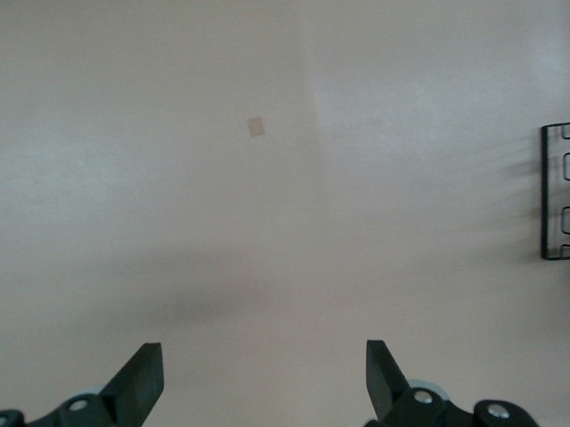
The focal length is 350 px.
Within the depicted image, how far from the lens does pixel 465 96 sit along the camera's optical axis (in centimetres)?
55.3

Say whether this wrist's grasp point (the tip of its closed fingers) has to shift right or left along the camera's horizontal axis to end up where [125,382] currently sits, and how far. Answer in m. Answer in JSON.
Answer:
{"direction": "left", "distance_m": 0.045}

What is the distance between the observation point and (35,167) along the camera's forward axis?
56.4cm

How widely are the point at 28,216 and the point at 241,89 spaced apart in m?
0.41

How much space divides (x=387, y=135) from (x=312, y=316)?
328 millimetres

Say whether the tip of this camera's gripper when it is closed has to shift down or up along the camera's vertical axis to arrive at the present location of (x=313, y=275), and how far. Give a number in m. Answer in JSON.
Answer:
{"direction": "down", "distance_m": 0.036}

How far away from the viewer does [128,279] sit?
58.6cm

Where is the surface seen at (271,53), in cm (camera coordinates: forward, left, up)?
(54.5, 2.6, 26.0)

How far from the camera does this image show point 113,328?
0.60 meters

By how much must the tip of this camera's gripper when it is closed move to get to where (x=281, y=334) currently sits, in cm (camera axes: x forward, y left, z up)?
(43.3, 0.0, -14.0)

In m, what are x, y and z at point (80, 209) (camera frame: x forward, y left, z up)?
(0.572, 0.346, 0.013)

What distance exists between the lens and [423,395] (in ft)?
0.34

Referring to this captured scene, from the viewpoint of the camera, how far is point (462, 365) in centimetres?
60.5

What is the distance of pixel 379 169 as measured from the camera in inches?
22.30

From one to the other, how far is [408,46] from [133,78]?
442 mm

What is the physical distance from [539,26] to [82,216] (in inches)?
31.49

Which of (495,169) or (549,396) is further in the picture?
(549,396)

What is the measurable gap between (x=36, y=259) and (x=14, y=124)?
22.5 cm

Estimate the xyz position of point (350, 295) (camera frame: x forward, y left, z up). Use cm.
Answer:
(59.0, -10.7, -13.4)

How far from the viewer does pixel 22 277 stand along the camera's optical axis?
585 mm

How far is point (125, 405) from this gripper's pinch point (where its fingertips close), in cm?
6.6

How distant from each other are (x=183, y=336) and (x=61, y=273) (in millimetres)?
234

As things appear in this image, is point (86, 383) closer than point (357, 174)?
No

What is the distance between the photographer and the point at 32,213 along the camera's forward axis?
57.3 cm

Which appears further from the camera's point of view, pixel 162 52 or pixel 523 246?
pixel 523 246
